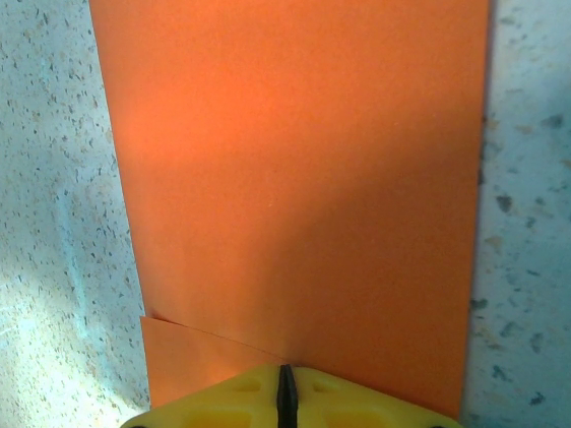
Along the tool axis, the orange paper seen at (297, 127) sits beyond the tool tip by 0.4 inches.
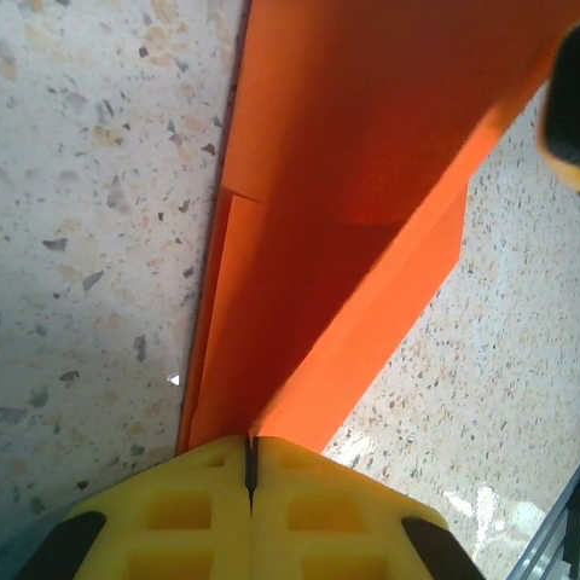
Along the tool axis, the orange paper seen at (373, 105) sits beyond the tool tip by 0.6 inches.
